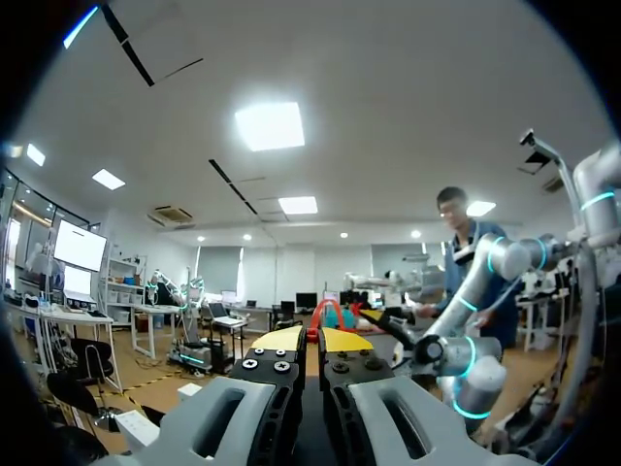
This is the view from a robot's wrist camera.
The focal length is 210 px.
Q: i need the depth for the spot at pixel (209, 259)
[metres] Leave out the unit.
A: 5.222
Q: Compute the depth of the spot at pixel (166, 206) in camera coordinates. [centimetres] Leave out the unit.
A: 315.5
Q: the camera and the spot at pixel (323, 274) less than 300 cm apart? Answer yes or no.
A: No.
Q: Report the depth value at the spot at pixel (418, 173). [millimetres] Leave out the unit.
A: 2492
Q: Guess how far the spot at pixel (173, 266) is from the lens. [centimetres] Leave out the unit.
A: 468.2
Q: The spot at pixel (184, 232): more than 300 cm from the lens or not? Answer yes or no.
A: Yes.
